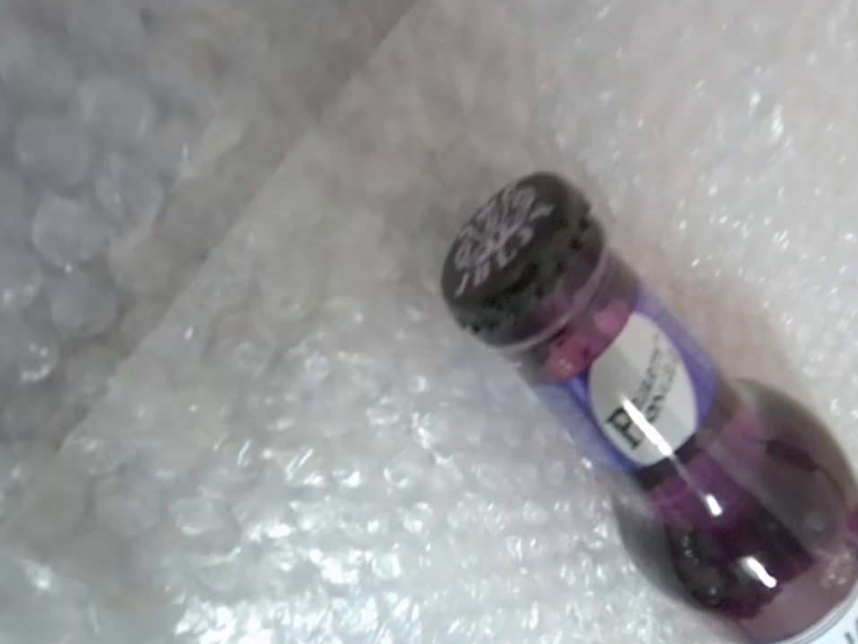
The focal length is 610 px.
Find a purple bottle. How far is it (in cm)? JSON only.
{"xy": [743, 508], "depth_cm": 12.4}
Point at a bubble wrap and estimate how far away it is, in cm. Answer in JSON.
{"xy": [851, 62], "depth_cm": 15.6}
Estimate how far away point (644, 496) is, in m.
0.127
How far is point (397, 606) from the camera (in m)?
0.144
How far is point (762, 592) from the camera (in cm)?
13.2
